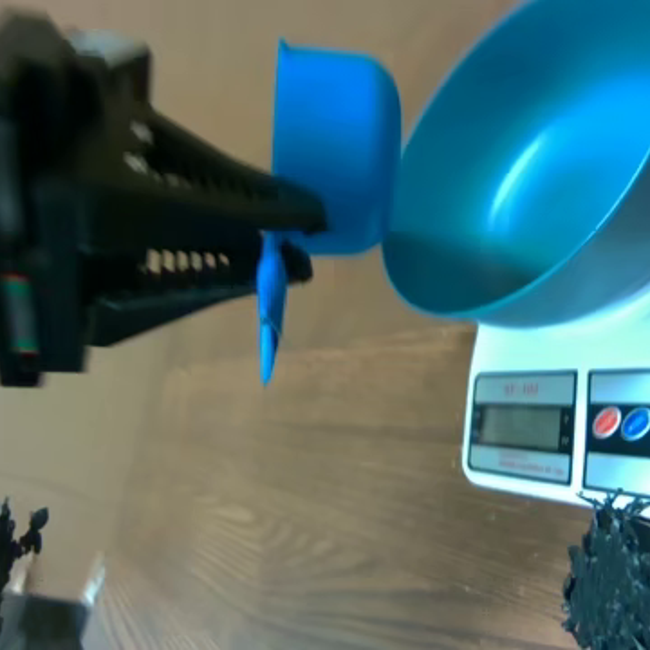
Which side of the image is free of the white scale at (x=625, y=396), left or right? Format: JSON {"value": "left"}
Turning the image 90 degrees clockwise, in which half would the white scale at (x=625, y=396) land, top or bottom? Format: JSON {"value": "bottom"}
